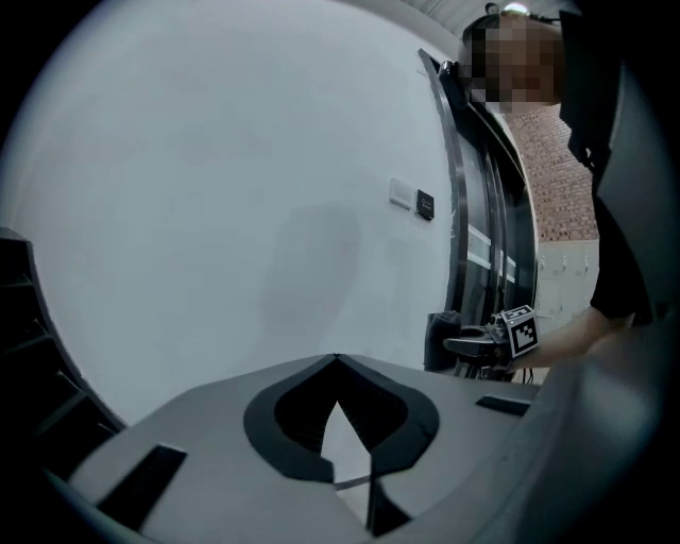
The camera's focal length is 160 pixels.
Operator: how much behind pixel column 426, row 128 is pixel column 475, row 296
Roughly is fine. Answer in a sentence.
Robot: Along the viewing axis, pixel column 475, row 296 lies beyond pixel column 426, row 128 by 14 inches.
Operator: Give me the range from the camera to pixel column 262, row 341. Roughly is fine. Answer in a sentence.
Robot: Relative to the camera, pixel column 262, row 341 sits at a depth of 13 inches.
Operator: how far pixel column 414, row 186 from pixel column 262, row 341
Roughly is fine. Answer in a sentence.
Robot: The straight-line distance between pixel column 414, row 186 and pixel column 262, row 341 is 26 inches.
